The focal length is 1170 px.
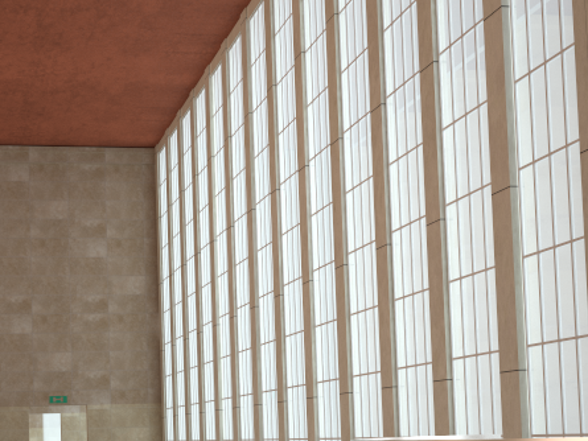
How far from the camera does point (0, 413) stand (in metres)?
58.1

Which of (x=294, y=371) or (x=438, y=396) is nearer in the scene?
(x=438, y=396)

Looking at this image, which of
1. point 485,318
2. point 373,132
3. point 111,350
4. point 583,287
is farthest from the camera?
point 111,350

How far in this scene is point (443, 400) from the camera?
84.0 ft

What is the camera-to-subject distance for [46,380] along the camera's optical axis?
59.1 meters

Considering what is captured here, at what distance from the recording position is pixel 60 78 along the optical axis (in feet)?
165

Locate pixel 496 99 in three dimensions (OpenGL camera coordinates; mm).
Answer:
(3888, 2299, -23667)

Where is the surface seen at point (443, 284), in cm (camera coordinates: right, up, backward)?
(322, -141, -2582)

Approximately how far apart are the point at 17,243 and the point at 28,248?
0.61 meters

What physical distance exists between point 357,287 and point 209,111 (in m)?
19.7

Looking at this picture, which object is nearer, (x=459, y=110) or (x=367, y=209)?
(x=459, y=110)

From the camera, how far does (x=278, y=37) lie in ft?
130

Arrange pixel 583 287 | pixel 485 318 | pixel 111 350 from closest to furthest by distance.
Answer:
1. pixel 583 287
2. pixel 485 318
3. pixel 111 350

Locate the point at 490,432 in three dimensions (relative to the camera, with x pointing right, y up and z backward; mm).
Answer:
(3958, -4272, -23686)

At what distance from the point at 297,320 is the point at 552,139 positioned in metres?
16.5

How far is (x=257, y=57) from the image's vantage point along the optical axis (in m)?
42.4

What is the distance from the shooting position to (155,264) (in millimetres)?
61834

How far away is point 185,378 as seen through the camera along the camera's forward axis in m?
54.1

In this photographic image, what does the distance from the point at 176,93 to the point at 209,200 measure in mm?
6615

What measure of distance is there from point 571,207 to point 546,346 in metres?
2.58

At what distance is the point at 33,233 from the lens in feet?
198

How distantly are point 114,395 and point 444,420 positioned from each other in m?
36.9
